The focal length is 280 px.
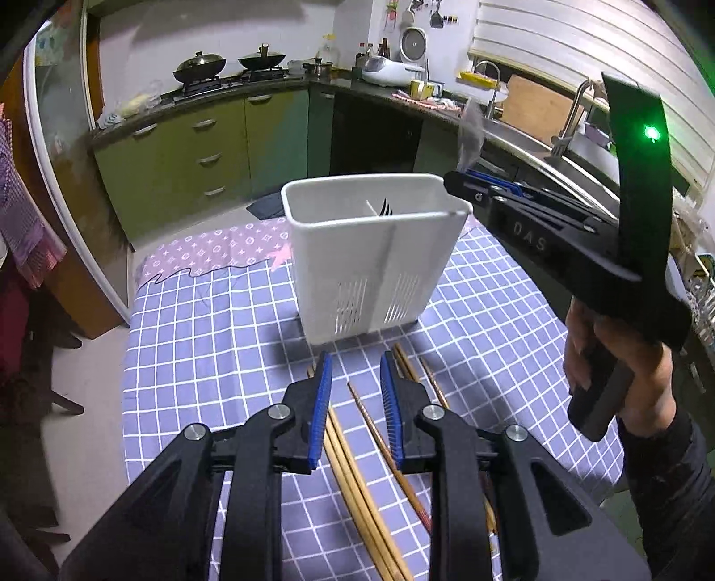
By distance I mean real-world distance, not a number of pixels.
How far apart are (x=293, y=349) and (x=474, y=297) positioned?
245mm

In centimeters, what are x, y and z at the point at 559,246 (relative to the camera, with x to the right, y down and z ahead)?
(8.4, -1.9, 8.9)

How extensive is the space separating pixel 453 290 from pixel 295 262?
24.1 cm

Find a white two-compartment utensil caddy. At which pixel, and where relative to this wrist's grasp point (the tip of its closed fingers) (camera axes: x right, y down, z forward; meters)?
(358, 268), offset (0.003, -0.053, 0.079)

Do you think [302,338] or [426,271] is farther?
[302,338]

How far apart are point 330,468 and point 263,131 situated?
1.663 m

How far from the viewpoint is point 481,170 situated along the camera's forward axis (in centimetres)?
75.3

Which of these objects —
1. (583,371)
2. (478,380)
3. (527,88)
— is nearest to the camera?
(583,371)

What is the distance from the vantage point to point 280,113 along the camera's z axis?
4.306ft

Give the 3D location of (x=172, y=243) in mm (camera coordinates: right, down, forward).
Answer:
(-297, -81, 371)

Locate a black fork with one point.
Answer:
[385,208]

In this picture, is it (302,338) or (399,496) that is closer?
(399,496)

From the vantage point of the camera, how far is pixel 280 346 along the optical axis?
282mm

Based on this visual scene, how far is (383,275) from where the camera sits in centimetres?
22.6

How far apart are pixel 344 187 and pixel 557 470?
22.3 cm

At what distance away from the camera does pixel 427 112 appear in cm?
80.5

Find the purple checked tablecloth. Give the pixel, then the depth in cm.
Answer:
(201,340), 27.5 cm

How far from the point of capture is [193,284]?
0.323 metres

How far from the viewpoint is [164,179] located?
1.166 metres

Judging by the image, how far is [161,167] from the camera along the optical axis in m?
1.106
